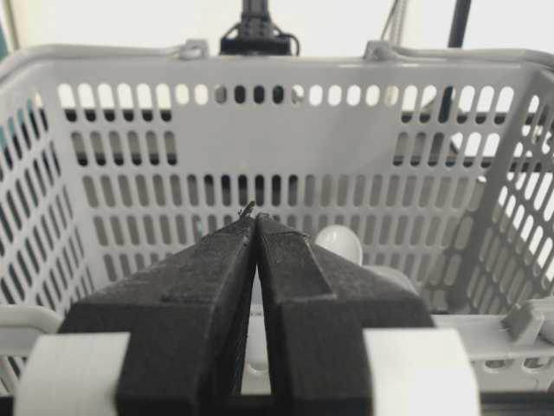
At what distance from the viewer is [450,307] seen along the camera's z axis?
554 millimetres

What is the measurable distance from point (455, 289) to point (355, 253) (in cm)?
14.6

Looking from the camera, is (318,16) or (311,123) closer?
(311,123)

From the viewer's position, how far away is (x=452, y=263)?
0.56 m

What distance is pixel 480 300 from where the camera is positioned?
0.52 metres

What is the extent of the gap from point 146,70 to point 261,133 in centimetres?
10.8

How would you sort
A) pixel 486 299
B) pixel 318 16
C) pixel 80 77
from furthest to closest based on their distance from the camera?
1. pixel 318 16
2. pixel 486 299
3. pixel 80 77

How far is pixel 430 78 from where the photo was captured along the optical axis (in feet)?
1.40

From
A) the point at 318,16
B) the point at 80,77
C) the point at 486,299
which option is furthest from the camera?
the point at 318,16

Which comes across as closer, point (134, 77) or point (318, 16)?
point (134, 77)

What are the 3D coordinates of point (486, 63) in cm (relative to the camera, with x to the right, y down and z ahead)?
(16.7, -10.7, 41.8)

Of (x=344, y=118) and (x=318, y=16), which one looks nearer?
(x=344, y=118)

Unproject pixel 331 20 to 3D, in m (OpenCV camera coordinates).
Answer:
(0.128, -0.367, 1.098)

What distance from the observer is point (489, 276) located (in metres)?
0.51

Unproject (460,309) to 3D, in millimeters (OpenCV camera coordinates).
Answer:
(192, 105, 548)

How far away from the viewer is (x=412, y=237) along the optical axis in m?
0.55

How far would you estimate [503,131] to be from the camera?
0.46 metres

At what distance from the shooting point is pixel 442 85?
16.94 inches

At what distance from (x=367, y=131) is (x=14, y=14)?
90.1cm

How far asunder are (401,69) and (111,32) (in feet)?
2.74

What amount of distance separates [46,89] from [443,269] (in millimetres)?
401

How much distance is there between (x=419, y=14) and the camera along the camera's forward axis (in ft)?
3.62

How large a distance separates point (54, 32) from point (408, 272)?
0.89 metres
